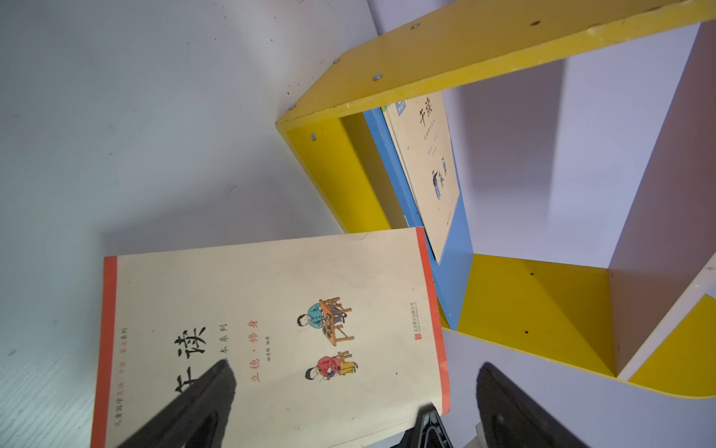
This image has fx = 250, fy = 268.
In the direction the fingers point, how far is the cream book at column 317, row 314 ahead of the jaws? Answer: 0.089 meters
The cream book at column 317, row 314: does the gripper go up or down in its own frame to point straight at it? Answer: down
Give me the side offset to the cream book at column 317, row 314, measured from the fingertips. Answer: 0.031 meters left
